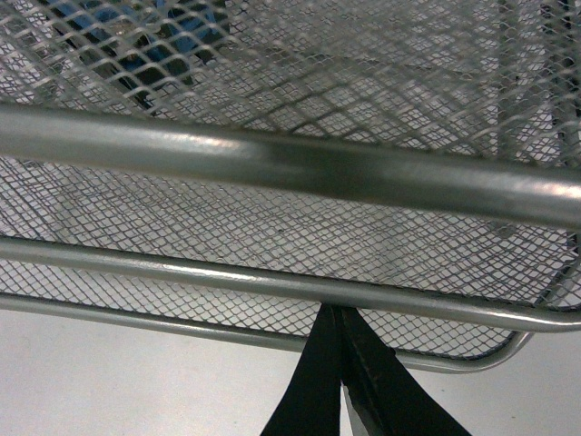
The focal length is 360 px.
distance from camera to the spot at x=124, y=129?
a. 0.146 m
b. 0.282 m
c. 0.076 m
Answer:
c. 0.076 m
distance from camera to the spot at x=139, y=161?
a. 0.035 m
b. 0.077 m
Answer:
b. 0.077 m
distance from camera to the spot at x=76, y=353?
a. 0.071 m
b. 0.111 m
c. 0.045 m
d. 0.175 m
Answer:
d. 0.175 m
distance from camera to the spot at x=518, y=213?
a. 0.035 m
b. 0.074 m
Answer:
b. 0.074 m
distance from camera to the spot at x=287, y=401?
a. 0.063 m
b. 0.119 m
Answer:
a. 0.063 m
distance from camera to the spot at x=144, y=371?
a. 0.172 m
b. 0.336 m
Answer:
a. 0.172 m
